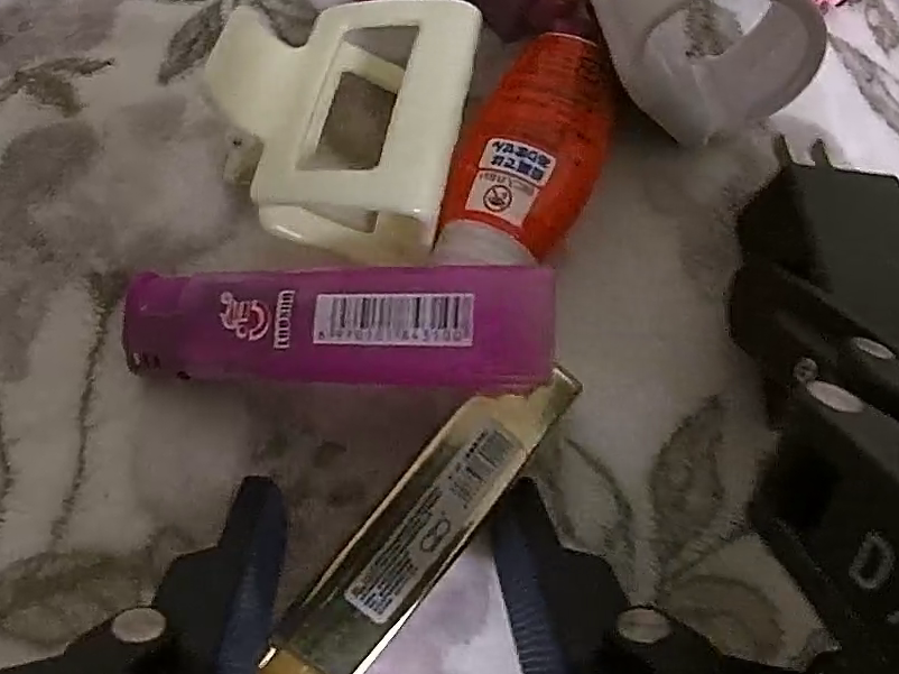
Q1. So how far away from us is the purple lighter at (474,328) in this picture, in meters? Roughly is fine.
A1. 0.10m.

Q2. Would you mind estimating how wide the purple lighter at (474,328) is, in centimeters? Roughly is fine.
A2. 2cm.

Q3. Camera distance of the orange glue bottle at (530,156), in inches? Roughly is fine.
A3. 5in.

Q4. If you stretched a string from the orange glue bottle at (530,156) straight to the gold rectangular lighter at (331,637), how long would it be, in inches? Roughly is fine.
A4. 4in.

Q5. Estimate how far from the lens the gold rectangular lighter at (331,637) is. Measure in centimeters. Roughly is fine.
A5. 9cm.

